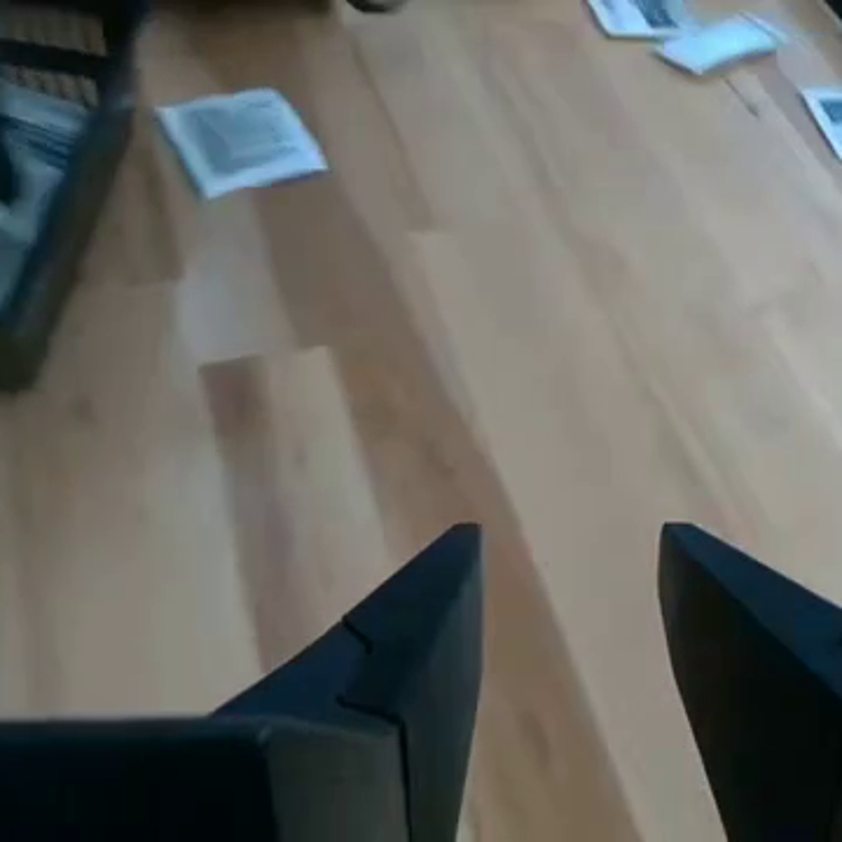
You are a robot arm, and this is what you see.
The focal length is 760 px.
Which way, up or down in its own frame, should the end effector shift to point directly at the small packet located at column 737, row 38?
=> For pointing at the small packet located at column 737, row 38, the required vertical shift in the gripper's own frame is up.
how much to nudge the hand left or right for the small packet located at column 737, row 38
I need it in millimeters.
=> 118 millimeters right to line up with the small packet located at column 737, row 38.
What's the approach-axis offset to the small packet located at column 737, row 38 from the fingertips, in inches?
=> 15 inches forward.
